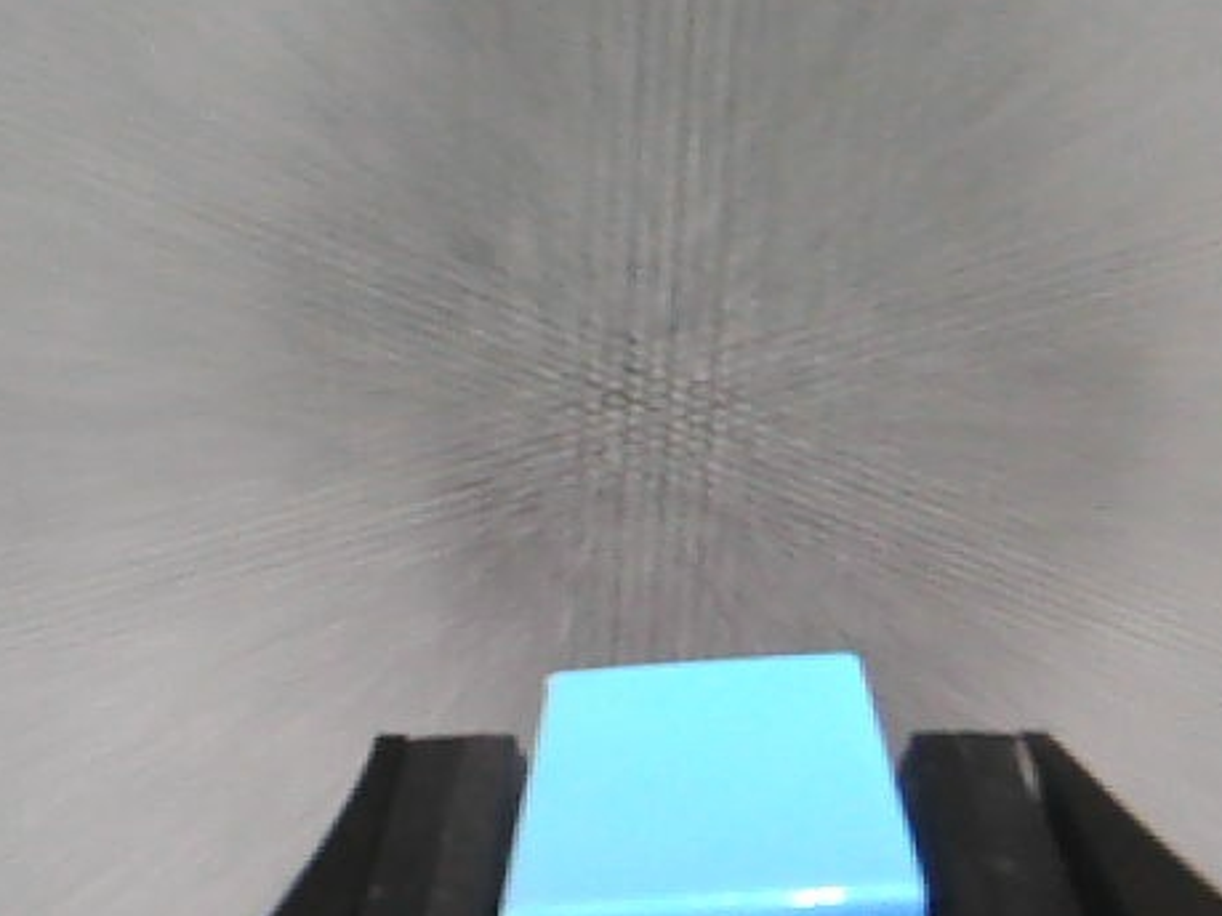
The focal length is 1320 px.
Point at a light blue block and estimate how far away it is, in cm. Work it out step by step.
Pixel: (717, 901)
Edges: (504, 899), (925, 909)
Size in the image = √((925 − 504)² + (909 − 899)²) = 421 px
Real size ≈ 2.7 cm
Depth = focal length × real size ÷ size in the image = 1320 × 2.7 ÷ 421 = 8.5 cm
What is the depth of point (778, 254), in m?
0.147
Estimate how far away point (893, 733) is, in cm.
16.7
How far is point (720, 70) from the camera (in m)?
0.139
